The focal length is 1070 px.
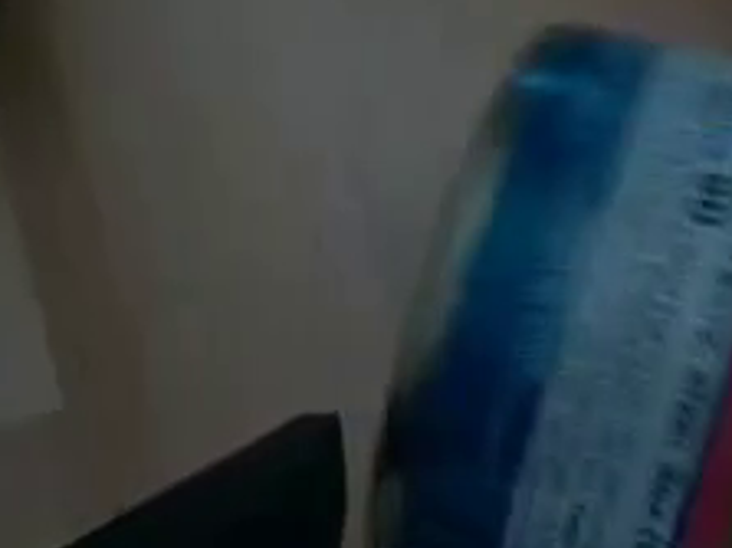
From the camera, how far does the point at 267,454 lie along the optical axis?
9.4 centimetres

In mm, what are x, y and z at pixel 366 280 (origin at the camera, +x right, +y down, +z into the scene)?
(1, 1, 189)

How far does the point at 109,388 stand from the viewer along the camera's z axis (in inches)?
7.58

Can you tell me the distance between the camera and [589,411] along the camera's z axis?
0.348 ft

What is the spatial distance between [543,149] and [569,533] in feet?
0.13

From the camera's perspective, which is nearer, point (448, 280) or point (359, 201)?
point (448, 280)

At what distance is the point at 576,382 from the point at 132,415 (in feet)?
0.34

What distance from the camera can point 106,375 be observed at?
7.60 inches

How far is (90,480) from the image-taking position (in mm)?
190

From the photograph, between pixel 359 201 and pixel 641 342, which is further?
pixel 359 201

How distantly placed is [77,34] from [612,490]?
0.14 metres

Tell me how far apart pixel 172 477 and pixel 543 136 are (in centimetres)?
10.3

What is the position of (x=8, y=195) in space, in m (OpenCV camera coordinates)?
(-0.062, -0.014, 0.201)

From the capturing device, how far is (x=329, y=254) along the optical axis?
0.19 meters

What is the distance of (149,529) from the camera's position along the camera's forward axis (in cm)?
8.0

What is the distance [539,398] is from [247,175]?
101 millimetres

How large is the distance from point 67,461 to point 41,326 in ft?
0.08

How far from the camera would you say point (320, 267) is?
0.19 meters

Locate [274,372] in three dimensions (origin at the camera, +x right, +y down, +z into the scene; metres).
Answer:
(-0.015, 0.017, 0.189)

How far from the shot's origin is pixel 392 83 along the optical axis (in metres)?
0.20
